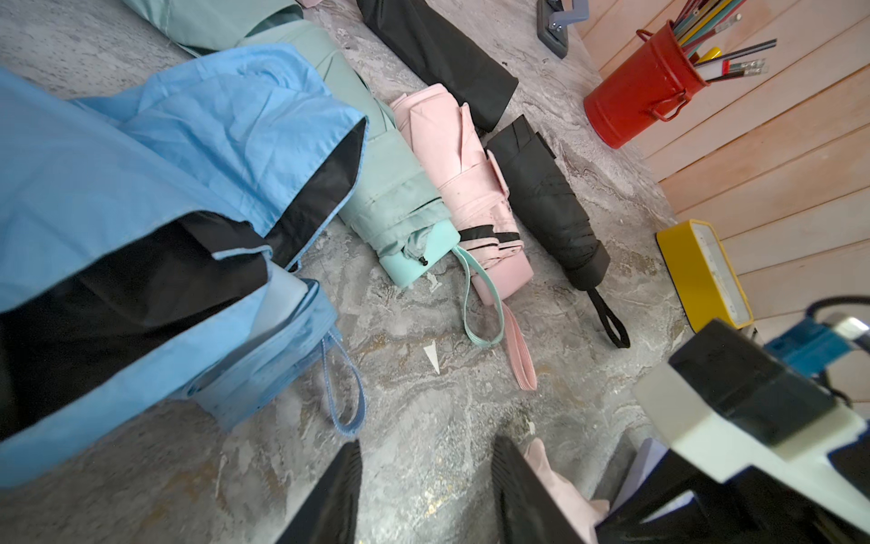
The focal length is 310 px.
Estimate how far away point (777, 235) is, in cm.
49.2
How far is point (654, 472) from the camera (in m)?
0.172
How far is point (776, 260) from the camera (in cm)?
50.0
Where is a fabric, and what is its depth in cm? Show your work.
Location: (442, 55)
Opposite edges: (417, 74), (456, 28)
Apparent size = √((456 − 417)² + (74 − 28)²) = 60 px
Actual size ≈ 5.5 cm
Distance from the camera = focal length × actual size / apparent size = 310 × 5.5 / 60 = 28.4 cm
